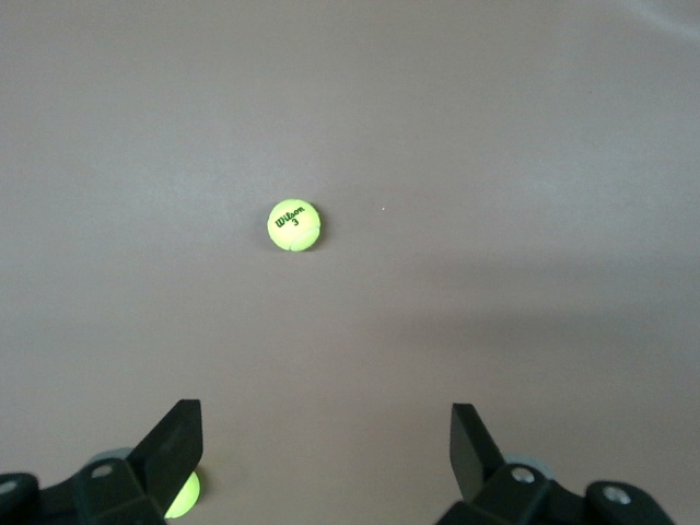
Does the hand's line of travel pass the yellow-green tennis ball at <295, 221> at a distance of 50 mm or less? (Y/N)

N.

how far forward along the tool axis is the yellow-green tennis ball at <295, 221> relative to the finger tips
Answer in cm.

~37.8 cm.

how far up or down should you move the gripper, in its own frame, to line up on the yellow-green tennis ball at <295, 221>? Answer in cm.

Up: 8.7 cm.

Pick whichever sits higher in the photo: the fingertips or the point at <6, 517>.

The fingertips.

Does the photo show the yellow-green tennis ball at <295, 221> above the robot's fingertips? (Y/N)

Y.

